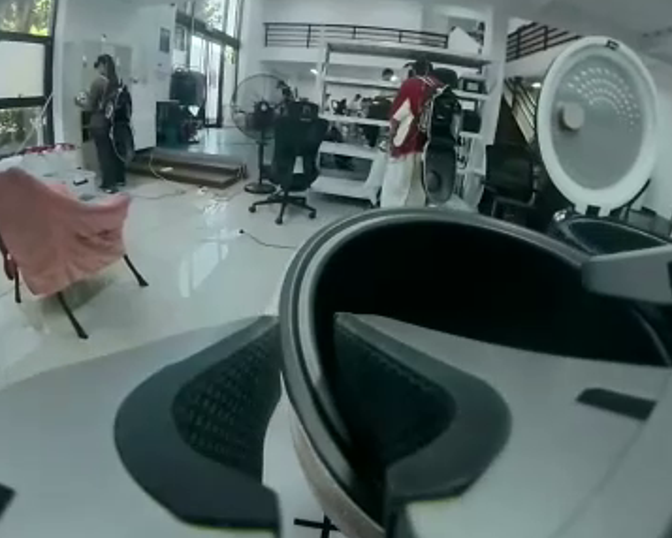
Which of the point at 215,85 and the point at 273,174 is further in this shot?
the point at 215,85

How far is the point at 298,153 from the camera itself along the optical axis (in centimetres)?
230.1

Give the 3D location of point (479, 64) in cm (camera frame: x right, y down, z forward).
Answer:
(172.8, -218.9, 251.5)

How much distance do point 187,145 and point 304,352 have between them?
193.13 inches

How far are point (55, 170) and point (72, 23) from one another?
6.241ft

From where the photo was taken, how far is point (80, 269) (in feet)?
3.384

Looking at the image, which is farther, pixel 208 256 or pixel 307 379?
pixel 208 256

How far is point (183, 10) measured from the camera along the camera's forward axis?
2983 millimetres

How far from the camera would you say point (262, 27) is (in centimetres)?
358.2

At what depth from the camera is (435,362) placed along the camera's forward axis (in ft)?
0.271

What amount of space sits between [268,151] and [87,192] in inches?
76.83

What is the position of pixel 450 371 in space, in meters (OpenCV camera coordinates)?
(0.031, 0.029, 0.078)

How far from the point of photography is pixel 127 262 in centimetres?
142.6

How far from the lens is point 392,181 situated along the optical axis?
2008 mm

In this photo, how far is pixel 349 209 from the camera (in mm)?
3051

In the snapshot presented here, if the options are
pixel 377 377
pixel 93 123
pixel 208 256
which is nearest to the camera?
pixel 377 377

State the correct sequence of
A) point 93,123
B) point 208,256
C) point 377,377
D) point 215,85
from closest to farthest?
point 377,377 < point 208,256 < point 93,123 < point 215,85

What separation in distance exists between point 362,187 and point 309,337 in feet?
10.775

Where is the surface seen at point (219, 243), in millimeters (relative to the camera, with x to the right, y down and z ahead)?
(-900, -168, 2101)

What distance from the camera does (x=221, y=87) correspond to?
160.78 inches

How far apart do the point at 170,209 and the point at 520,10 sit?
4.669m

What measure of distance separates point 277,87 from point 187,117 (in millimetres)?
2180

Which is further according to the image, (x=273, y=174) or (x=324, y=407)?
(x=273, y=174)
